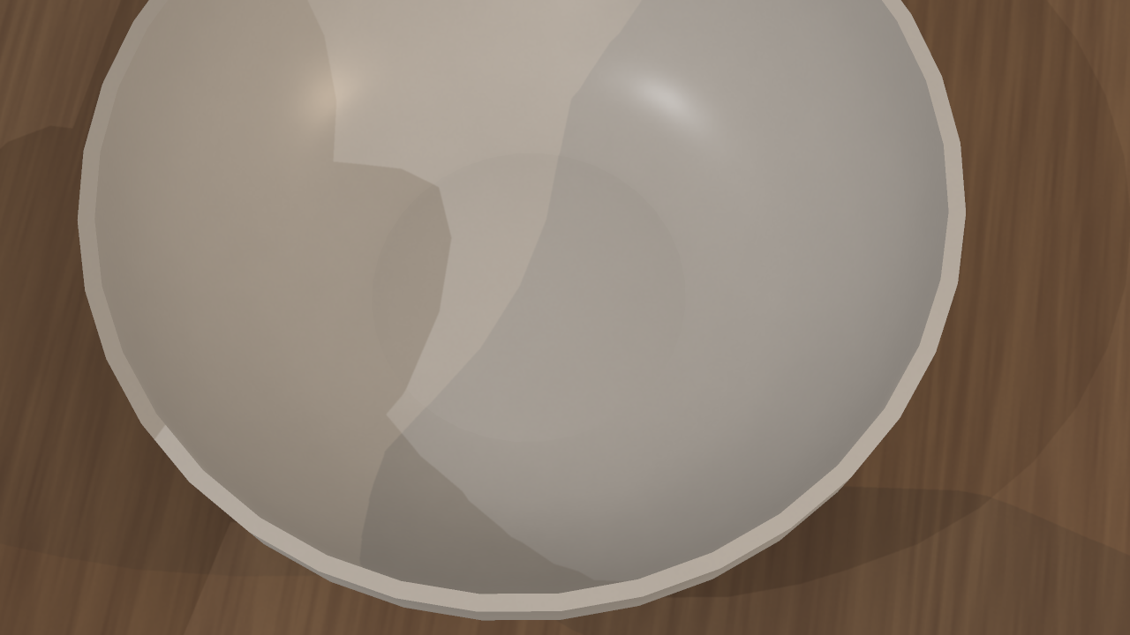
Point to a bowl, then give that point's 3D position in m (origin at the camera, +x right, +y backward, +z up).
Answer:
(521, 277), at (-0.009, -0.442, 0.008)

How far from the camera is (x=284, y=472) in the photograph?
16.12 inches

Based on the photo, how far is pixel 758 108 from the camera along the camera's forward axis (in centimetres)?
44.1

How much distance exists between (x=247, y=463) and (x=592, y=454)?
6.7cm

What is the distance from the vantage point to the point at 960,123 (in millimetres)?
458

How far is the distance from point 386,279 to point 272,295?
2.3 centimetres

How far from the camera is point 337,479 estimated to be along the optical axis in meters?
0.416

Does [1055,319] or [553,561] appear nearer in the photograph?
[553,561]

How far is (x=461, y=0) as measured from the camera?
0.449 meters

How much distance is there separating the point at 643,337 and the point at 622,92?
5.2 centimetres

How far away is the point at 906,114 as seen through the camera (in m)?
0.412

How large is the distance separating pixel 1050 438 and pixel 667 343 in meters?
0.076

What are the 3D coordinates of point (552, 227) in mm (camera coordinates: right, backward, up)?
(-3, -446, 18)

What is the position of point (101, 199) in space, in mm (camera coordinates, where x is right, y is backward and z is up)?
(-82, -396, 21)

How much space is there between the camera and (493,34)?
45.2 centimetres

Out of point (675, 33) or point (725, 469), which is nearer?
point (725, 469)

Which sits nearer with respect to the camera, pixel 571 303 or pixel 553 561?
pixel 553 561

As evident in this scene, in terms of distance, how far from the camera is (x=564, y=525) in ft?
1.362
